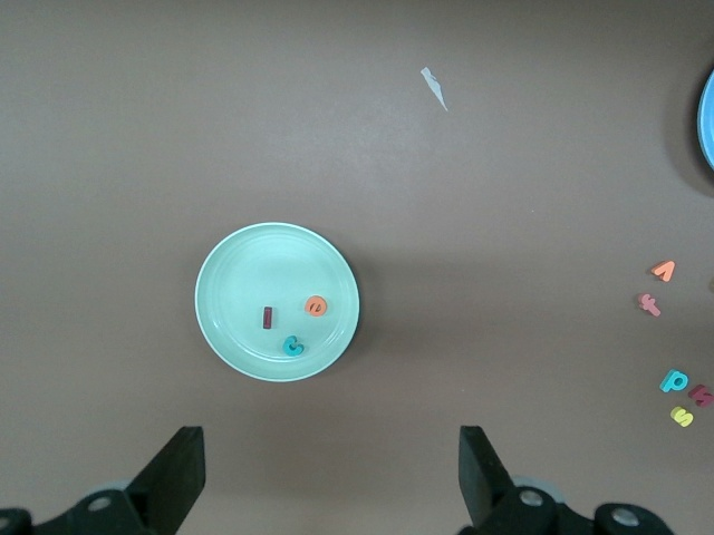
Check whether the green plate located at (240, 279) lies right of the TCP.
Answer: no
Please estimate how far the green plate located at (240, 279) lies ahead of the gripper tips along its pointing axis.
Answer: Close to 15 inches.
